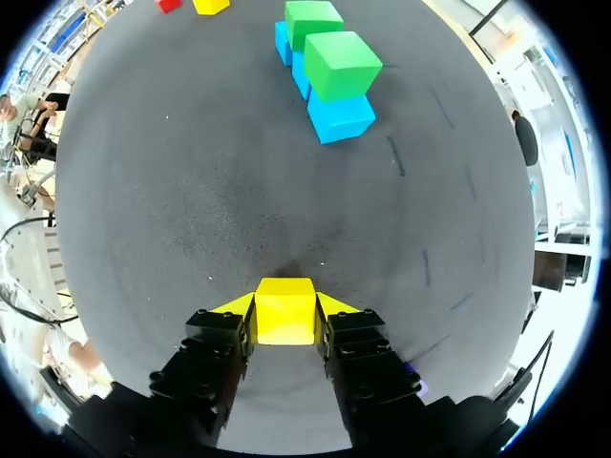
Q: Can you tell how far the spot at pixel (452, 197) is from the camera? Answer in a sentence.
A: I'd estimate 13.0 centimetres.
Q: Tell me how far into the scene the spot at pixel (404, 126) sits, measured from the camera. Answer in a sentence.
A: The depth is 12.9 centimetres.
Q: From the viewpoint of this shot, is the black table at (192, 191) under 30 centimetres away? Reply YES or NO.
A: YES.
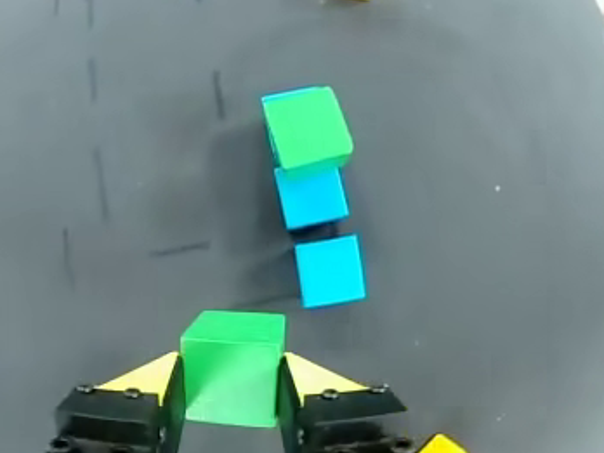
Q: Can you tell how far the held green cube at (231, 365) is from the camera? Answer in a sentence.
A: I'd estimate 10.3 centimetres.
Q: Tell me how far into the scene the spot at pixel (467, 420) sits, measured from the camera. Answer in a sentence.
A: The depth is 19.9 centimetres.
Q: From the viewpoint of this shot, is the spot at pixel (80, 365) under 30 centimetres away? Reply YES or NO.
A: YES.
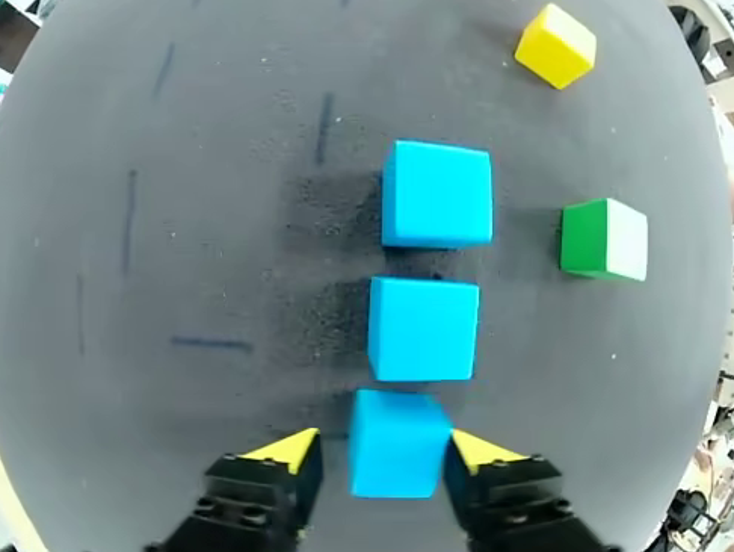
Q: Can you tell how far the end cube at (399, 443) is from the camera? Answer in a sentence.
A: I'd estimate 9.1 centimetres.
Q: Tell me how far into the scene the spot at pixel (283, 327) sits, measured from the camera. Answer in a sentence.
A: The depth is 11.5 centimetres.
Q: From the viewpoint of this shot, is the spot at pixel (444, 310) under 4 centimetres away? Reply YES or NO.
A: NO.
